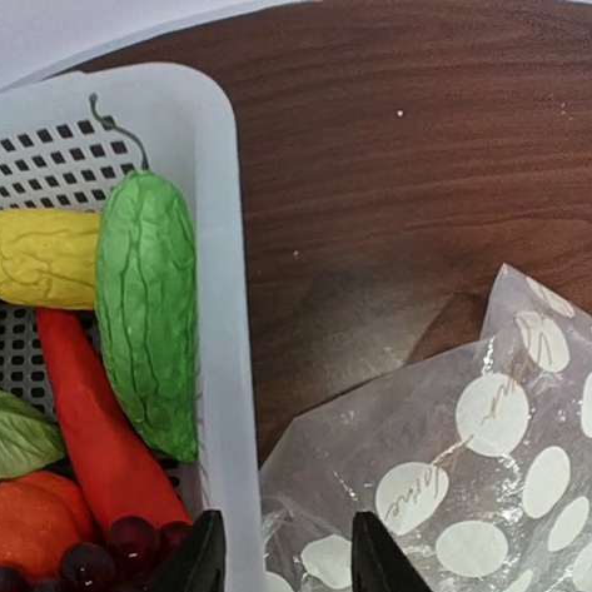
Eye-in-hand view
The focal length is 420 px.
Where the carrot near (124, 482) is the reference, is the pumpkin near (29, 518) right or left of it in the photo?
=> left
Going by the photo, to move the food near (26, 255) to where the carrot is, would you go right or left?
=> right
Is the food located up or down from the pumpkin, as seen in the picture?
=> up
To reach the food, which vertical direction in the picture must the carrot travel?
=> up
